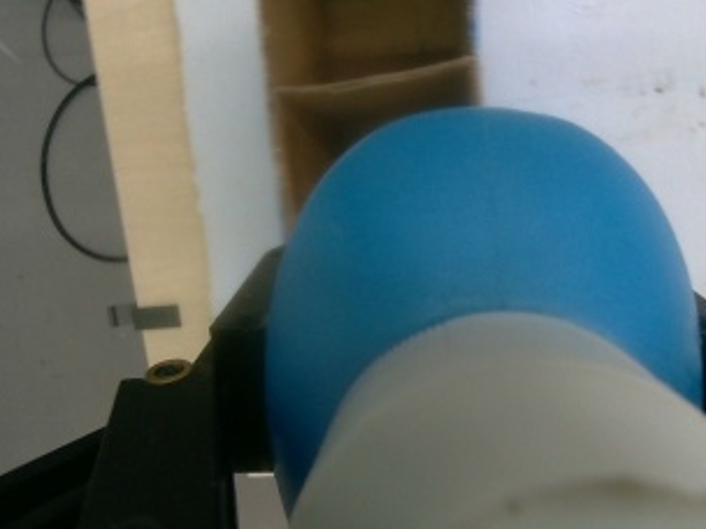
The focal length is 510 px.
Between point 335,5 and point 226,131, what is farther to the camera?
point 226,131

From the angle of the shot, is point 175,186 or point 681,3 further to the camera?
point 175,186

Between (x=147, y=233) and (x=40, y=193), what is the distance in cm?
93.2

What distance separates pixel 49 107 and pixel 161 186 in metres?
0.935

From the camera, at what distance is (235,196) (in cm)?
43.7

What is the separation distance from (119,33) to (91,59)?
851 mm

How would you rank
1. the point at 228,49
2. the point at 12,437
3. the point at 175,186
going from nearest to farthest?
the point at 228,49
the point at 175,186
the point at 12,437

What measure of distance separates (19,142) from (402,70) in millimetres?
1154

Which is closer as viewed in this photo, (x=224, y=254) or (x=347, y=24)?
(x=347, y=24)

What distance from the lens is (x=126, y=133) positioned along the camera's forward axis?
1.492 ft

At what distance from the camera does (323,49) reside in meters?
0.381

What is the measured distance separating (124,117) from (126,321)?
7.46 inches

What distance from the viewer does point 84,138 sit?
1185mm

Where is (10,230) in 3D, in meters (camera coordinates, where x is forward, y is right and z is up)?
(1.250, -0.792, 0.079)

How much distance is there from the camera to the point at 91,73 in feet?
3.812

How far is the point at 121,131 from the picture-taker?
456 millimetres

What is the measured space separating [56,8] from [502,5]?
1147mm

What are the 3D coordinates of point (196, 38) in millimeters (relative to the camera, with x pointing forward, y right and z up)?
(422, -126, 185)

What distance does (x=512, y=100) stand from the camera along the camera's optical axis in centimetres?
37.6

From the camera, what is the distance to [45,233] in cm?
123.5

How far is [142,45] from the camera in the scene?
43.7 cm

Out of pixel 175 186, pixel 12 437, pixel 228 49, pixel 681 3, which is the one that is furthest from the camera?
pixel 12 437

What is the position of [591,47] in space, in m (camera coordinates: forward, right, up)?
(0.360, 0.179, 0.163)
